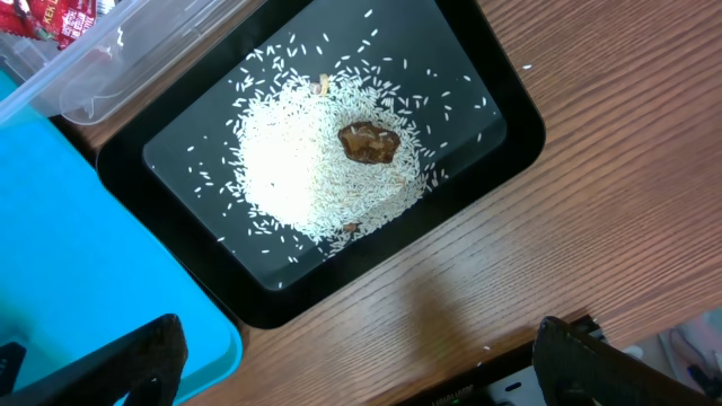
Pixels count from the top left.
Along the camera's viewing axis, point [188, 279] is 31.9 cm out.
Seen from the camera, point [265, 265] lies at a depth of 32.4 cm.
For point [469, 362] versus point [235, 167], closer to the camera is point [235, 167].
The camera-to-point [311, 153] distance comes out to 28.8 cm.
